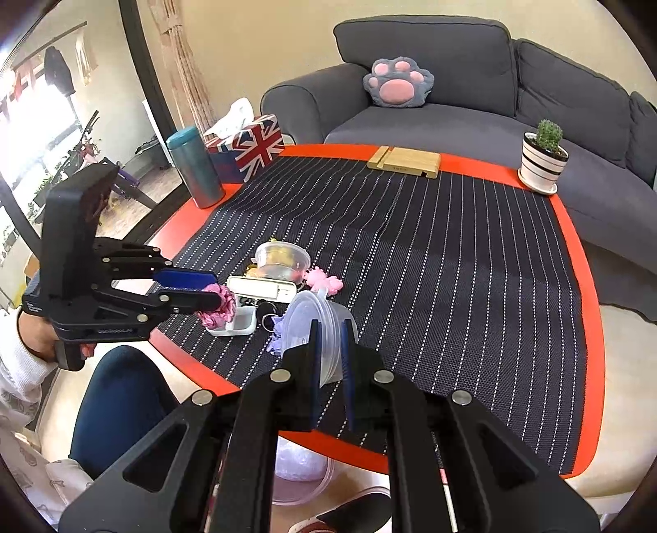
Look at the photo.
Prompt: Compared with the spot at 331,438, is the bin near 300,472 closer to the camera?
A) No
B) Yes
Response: A) No

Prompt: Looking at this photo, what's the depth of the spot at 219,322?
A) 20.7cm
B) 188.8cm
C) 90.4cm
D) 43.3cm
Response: A) 20.7cm

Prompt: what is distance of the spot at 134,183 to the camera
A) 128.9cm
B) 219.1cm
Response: A) 128.9cm

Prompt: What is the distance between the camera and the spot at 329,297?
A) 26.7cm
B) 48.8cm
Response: A) 26.7cm

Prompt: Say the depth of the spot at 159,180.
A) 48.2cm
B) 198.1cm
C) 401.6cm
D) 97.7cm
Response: B) 198.1cm

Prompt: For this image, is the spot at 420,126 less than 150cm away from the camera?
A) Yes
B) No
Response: A) Yes

